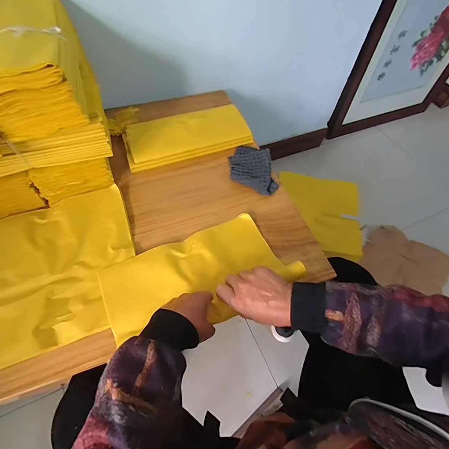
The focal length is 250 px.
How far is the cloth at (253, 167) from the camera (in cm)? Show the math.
Edges: (237, 147), (272, 194)
Physical span: about 14.5 cm
Span in pixels = sqrt((272 - 237)^2 + (194 - 147)^2) = 59 px
Depth = focal length * physical span / span in pixels = 250 * 14.5 / 59 = 61.4 cm
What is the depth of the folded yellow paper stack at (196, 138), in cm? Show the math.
Edges: (126, 150), (245, 121)
Physical span: about 31.6 cm
Span in pixels = sqrt((245 - 126)^2 + (150 - 121)^2) = 122 px
Depth = focal length * physical span / span in pixels = 250 * 31.6 / 122 = 64.8 cm
